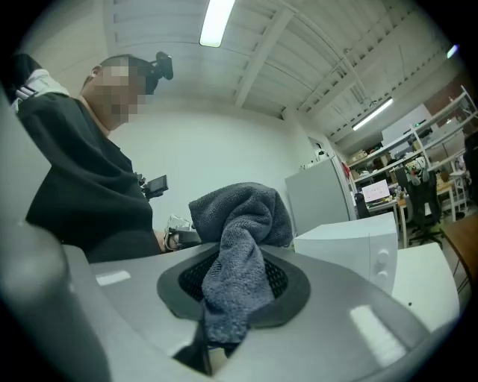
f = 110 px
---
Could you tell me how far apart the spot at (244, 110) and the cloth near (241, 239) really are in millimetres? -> 1787
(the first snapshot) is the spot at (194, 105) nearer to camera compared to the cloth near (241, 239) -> No
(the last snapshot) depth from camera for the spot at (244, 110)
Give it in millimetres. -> 1436
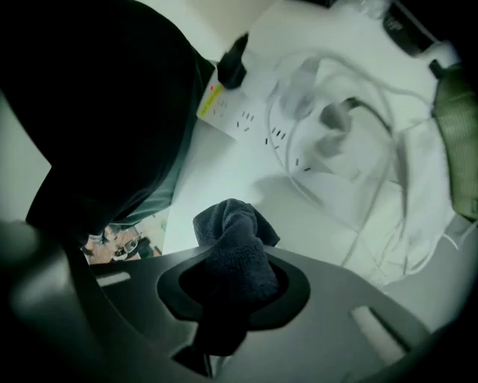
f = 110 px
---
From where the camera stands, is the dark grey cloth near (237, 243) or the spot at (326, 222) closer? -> dark grey cloth near (237, 243)
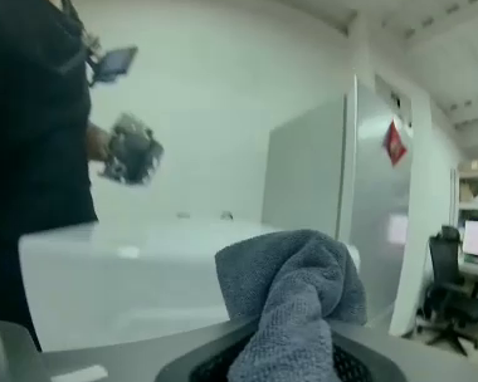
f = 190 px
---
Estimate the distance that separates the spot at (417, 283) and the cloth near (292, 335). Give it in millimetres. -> 1843
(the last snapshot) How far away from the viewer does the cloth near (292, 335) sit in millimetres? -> 56
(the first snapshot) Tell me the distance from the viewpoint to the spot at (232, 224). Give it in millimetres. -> 92
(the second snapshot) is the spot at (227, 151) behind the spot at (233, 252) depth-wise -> Yes
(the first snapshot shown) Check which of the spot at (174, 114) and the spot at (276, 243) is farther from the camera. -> spot at (174, 114)
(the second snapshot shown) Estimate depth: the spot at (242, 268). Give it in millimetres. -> 61
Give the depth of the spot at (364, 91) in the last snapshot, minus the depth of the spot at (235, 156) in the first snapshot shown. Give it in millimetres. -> -544
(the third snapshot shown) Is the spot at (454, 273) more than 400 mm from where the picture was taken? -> Yes
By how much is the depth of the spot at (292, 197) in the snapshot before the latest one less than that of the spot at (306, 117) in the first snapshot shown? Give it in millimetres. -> 1524
